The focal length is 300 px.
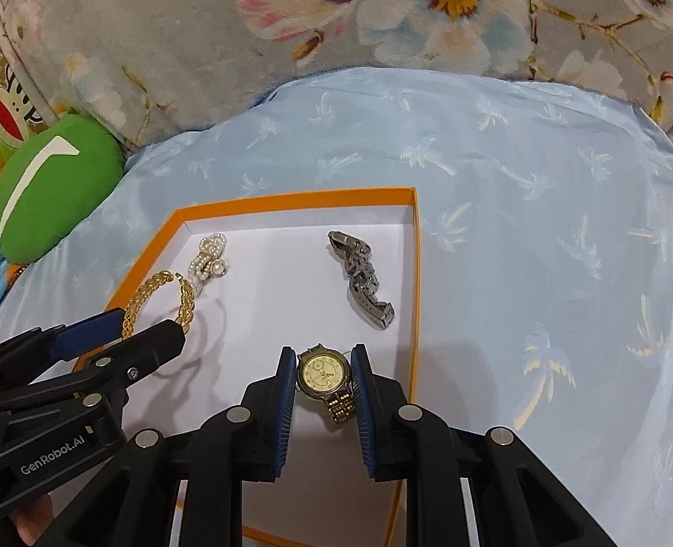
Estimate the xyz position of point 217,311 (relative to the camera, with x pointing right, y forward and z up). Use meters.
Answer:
(-0.081, 0.194, -0.026)

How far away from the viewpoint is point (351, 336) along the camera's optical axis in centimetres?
16.4

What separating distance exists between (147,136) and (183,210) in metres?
0.354

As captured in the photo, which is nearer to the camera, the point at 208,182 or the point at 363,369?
the point at 363,369

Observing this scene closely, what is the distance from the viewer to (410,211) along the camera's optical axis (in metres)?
0.204

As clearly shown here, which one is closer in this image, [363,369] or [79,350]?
[363,369]

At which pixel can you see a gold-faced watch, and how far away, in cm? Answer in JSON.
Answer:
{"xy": [322, 374], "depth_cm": 12.1}

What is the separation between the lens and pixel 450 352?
146mm

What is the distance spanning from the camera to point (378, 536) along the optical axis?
9.0 cm

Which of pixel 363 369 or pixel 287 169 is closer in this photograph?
pixel 363 369

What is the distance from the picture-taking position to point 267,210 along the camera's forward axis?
0.756 ft

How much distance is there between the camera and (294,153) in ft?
1.012

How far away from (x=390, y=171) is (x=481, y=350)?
0.581 ft

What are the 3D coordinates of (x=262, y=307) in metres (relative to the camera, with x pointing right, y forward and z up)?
(-0.047, 0.190, -0.022)

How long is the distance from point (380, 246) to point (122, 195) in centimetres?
38.6

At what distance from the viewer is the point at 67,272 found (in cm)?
28.9

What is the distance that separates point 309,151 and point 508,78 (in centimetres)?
29.2

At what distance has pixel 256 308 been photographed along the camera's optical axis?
19.0 cm

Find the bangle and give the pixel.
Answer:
(146, 291)
